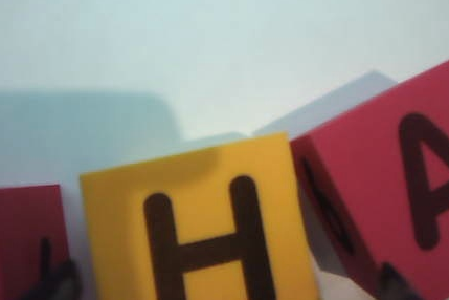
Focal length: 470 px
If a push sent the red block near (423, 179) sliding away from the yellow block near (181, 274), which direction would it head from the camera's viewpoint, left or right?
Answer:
Right.
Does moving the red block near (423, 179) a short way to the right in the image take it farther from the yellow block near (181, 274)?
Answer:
Yes.
